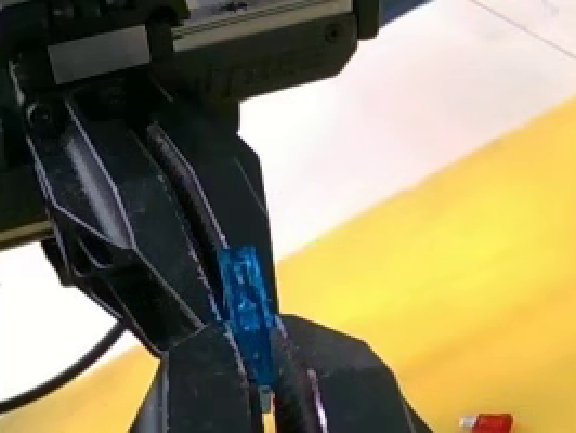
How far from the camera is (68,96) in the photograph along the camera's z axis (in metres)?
0.152

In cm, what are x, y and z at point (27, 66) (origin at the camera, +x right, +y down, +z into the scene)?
(-4.8, -2.7, 15.2)

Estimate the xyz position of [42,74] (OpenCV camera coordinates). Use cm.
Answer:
(-4.5, -2.6, 15.3)

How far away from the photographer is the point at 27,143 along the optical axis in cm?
16.6

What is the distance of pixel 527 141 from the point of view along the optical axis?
489mm

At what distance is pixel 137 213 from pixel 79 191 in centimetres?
1.9

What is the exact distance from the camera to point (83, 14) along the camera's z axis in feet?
0.496

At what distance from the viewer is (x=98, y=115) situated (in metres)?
0.152

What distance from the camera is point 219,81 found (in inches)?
6.76

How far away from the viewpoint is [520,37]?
0.608m

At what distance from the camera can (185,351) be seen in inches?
3.16

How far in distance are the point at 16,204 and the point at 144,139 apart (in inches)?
1.39

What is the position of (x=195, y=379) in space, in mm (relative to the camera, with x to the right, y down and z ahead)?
(-8, 15, 76)

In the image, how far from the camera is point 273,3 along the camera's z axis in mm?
177
